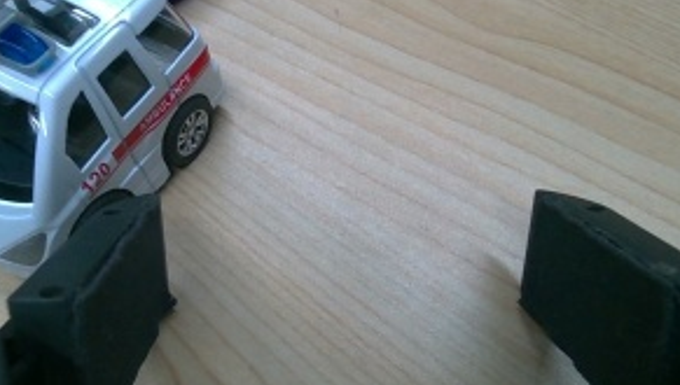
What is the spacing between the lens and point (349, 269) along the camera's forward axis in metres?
0.11

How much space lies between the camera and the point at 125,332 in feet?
0.23

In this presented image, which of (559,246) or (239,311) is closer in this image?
(559,246)

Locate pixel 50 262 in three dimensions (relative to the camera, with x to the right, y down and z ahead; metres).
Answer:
(-0.038, 0.009, 0.063)

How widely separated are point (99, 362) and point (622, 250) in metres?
0.07

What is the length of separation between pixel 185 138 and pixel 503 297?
0.08 meters

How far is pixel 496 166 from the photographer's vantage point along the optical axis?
0.405 feet

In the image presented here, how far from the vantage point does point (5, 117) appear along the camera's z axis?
0.287ft

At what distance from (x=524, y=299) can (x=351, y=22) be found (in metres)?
0.09

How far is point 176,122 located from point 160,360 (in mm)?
50

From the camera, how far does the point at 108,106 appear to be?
0.09m

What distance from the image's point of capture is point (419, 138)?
0.413 ft

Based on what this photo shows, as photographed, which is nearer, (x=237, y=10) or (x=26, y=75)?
(x=26, y=75)

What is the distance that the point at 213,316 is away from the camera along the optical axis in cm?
10.1

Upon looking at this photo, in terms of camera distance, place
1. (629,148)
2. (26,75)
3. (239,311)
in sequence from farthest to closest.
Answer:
(629,148) > (239,311) > (26,75)

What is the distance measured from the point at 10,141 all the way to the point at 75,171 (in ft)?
0.04

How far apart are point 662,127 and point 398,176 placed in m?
0.07

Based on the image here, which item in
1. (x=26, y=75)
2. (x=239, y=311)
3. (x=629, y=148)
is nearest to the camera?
(x=26, y=75)

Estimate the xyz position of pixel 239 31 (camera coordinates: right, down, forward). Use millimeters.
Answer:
(-28, -45, 139)

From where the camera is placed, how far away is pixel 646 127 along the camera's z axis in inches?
5.19

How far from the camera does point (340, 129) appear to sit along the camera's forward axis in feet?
0.41

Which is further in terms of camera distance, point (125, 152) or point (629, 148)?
point (629, 148)

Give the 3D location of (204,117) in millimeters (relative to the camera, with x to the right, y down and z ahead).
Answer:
(-32, -18, 117)
